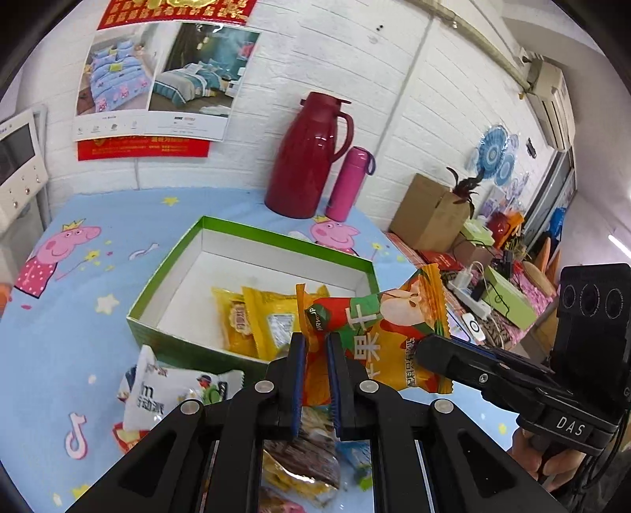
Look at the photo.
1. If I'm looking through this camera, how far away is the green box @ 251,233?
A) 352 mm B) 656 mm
A)
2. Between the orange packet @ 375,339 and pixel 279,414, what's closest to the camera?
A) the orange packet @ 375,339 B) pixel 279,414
B)
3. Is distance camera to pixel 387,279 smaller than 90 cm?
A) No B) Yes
B)
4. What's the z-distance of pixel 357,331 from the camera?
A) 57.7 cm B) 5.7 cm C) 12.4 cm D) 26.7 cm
C)
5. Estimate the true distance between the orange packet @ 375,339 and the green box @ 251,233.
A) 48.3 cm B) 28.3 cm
B)
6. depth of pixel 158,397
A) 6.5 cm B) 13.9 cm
B)
